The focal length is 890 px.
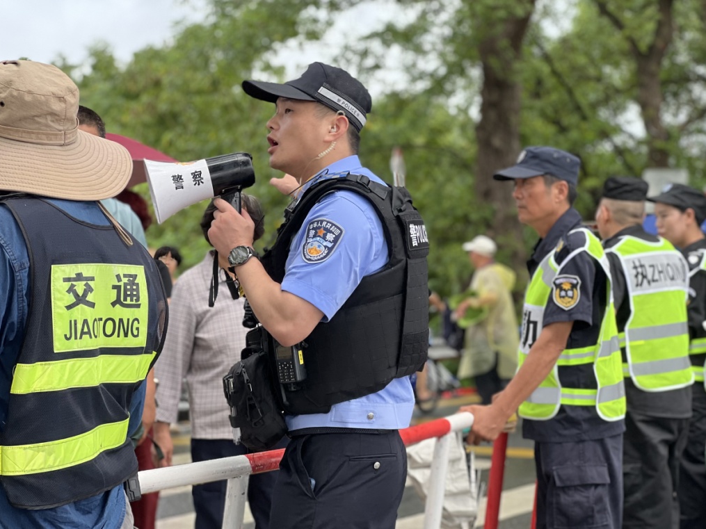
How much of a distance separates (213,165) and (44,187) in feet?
1.63

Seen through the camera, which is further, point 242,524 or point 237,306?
point 237,306

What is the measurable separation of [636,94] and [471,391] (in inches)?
373

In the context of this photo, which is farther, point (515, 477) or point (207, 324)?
point (515, 477)

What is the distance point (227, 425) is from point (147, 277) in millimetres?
1989

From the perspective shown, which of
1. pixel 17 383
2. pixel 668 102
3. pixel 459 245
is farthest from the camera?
pixel 668 102

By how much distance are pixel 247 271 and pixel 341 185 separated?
36 centimetres

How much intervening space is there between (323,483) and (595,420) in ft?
6.27

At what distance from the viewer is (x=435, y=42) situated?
45.2ft

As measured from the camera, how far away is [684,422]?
4951 millimetres

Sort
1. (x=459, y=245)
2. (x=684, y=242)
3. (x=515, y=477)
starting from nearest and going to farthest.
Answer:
1. (x=684, y=242)
2. (x=515, y=477)
3. (x=459, y=245)

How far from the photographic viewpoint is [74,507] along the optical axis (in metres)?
2.11

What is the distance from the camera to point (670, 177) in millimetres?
12233

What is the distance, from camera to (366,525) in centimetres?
252

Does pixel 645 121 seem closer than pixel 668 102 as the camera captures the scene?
Yes

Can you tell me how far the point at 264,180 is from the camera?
45.2 feet

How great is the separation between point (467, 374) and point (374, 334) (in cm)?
784

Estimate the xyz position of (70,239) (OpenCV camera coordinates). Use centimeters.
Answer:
(-67, -6, 209)

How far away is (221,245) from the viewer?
8.09ft

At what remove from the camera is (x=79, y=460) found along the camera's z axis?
6.85 ft

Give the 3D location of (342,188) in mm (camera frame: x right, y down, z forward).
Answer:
(-30, -216, 2529)

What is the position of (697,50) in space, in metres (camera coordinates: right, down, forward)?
(8.03, -4.99, 20.73)

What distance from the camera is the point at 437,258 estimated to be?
14.9 meters
